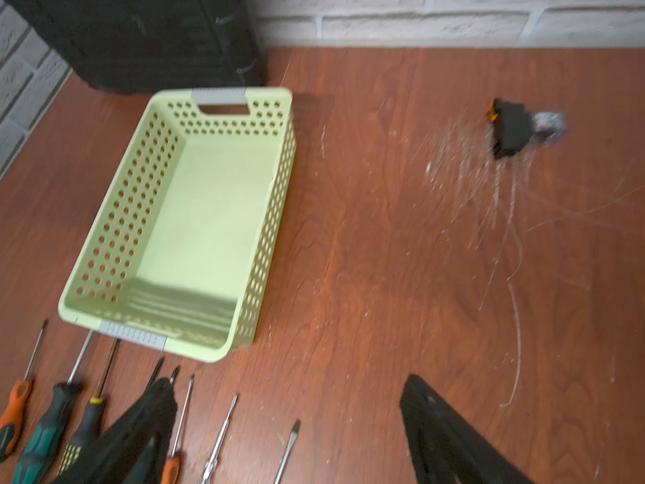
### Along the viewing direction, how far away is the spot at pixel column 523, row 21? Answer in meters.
0.411 m from the camera.

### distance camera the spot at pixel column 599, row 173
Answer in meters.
0.334 m.

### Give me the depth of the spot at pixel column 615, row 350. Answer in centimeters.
The spot at pixel column 615, row 350 sits about 27.7 cm away.

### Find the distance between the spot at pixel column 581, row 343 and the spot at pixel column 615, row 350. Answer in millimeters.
I'd say 25 mm.

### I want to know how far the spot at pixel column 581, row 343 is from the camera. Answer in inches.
I'd estimate 11.1 in.

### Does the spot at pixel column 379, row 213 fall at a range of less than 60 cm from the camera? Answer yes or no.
yes

